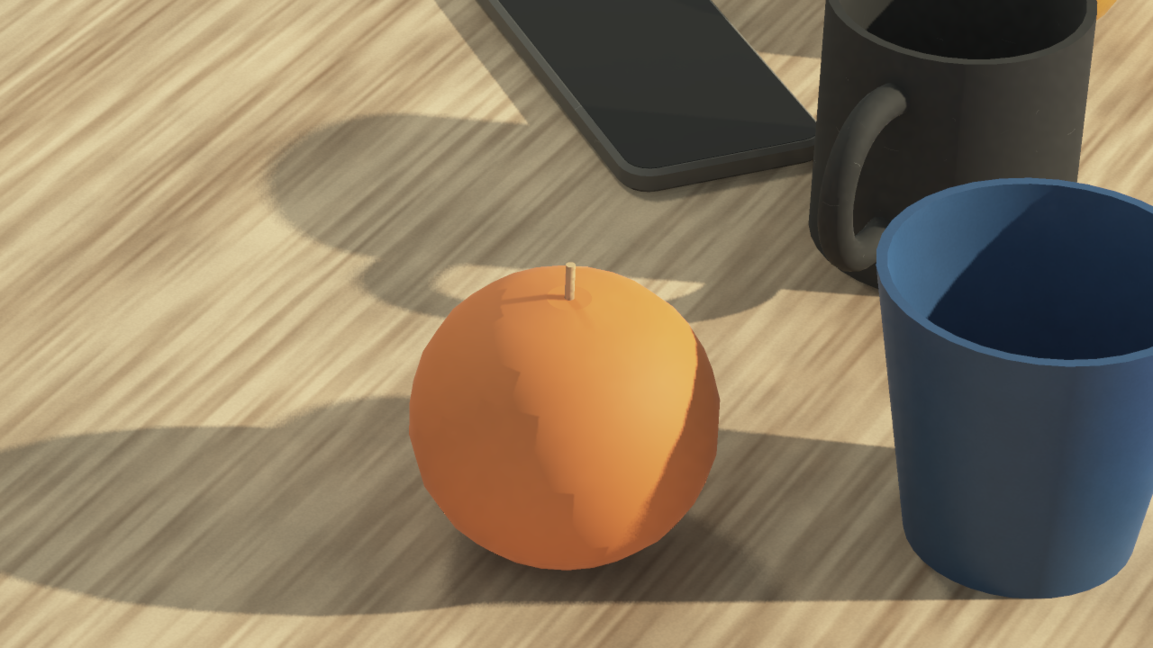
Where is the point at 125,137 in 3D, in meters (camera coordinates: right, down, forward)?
(-0.138, -0.057, 1.285)

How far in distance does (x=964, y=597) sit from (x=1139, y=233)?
0.353 ft

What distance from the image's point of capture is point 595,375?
106.6 centimetres

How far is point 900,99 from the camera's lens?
1.185 metres

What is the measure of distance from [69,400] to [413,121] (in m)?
0.181

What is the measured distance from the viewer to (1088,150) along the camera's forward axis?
1.298m

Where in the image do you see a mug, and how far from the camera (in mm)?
(939, 107), 1188 mm

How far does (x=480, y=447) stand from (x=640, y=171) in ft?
0.703

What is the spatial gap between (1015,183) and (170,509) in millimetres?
243

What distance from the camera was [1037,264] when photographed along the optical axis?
1.130 meters

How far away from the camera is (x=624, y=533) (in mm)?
1080

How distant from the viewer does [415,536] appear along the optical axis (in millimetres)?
1120

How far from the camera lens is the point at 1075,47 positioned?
1.194 meters

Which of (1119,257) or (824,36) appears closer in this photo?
(1119,257)

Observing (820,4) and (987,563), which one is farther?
(820,4)

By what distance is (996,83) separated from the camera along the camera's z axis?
118.4cm

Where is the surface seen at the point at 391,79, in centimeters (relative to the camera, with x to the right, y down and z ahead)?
(-5.8, -7.7, 131.9)

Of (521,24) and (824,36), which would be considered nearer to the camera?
(824,36)
